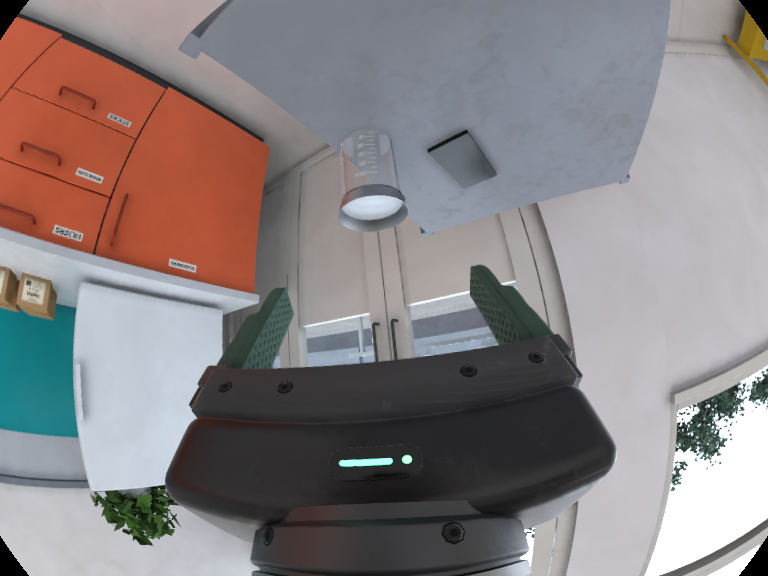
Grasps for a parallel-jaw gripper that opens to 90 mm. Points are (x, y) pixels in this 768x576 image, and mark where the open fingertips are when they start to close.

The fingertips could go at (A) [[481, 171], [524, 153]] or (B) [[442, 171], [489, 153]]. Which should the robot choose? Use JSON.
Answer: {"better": "B", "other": "finger_hits_object"}

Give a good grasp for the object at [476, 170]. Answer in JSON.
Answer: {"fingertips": [[440, 172], [490, 149]]}

